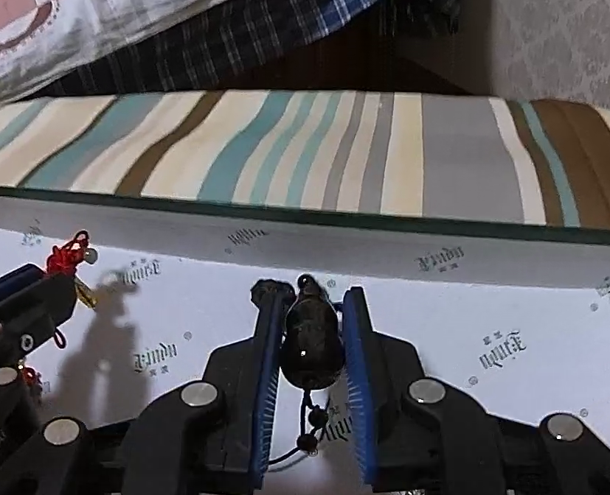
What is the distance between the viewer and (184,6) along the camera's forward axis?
0.479 m

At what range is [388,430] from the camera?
0.249ft

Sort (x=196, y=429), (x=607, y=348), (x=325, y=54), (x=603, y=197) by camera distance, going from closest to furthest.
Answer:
(x=196, y=429) → (x=607, y=348) → (x=603, y=197) → (x=325, y=54)

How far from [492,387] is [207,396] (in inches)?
4.29

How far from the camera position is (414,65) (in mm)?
999

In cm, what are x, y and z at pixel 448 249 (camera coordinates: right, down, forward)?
(5.2, 0.1, 15.7)

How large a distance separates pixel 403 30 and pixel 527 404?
0.890m

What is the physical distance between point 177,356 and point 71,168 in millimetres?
154

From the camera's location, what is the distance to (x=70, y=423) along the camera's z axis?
0.070 meters

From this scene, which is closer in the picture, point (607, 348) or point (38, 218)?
point (607, 348)

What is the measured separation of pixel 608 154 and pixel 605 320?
11.8 cm

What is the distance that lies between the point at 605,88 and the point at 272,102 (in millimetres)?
644

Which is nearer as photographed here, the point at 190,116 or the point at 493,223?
the point at 493,223

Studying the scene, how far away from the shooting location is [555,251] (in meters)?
0.147

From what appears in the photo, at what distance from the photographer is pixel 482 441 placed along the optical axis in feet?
0.220

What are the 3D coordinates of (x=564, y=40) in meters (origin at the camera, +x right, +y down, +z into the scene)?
(0.450, -0.345, 0.623)

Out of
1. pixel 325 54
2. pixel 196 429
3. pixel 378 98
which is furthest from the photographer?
pixel 325 54

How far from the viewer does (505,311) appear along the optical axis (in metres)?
0.161

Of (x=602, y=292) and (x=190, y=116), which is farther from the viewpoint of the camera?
(x=190, y=116)

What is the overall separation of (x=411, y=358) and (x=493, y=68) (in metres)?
0.888

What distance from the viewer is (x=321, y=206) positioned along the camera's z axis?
0.649ft

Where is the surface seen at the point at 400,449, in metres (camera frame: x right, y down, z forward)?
(0.016, 0.036, 0.072)

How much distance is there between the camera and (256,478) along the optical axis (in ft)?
0.226
